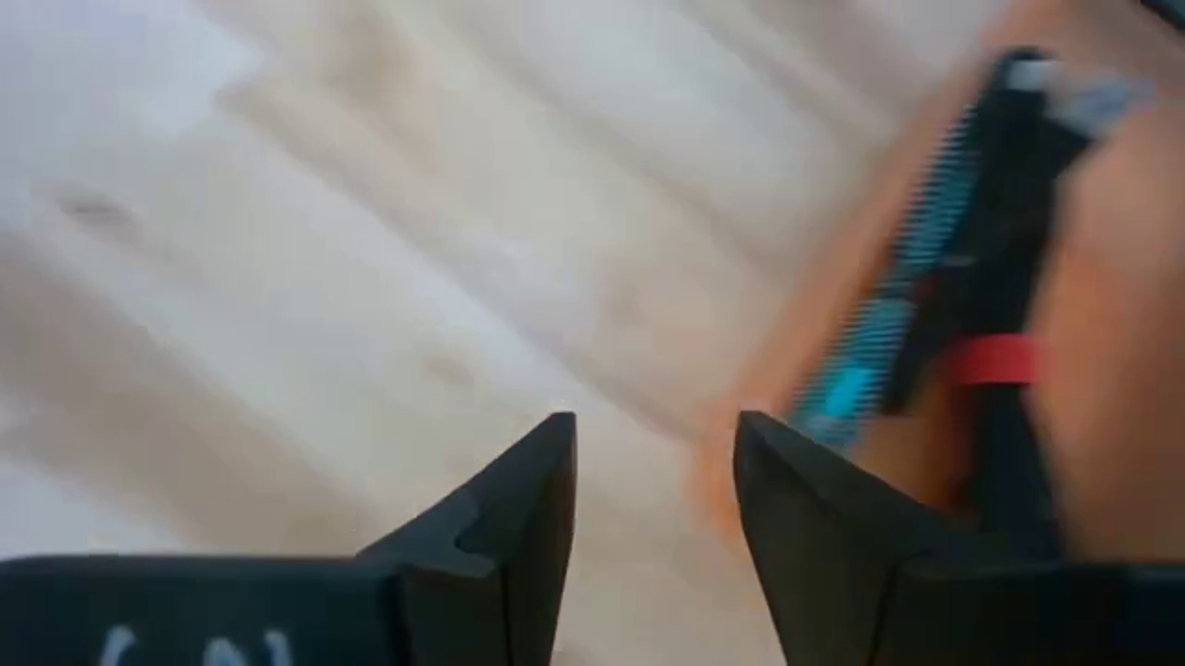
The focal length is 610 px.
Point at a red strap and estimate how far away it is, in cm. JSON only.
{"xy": [993, 359], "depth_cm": 18.0}
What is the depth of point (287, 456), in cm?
18.4
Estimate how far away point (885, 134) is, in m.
0.224
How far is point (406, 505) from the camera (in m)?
0.186
